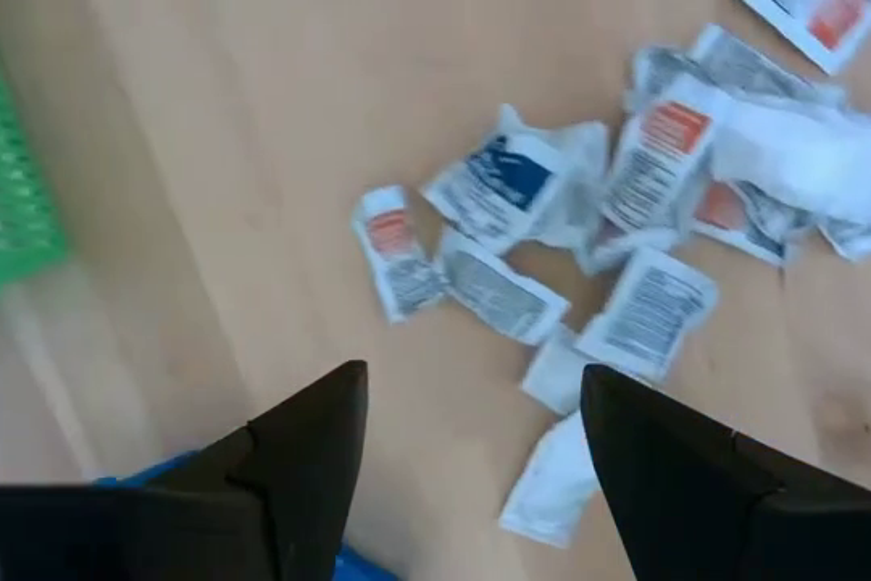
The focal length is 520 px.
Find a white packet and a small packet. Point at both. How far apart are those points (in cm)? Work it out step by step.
White packet: pixel (513, 304), depth: about 21.9 cm
Small packet: pixel (557, 486), depth: about 23.5 cm
Offset across the image: about 8.6 cm
Depth offset = 23.5 - 21.9 = 1.6 cm
Distance = sqrt(offset across the image^2 + depth offset^2) = sqrt(8.6^2 + 1.6^2) = 8.7 cm
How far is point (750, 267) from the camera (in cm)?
21.8
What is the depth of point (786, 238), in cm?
21.0
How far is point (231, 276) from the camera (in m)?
0.23
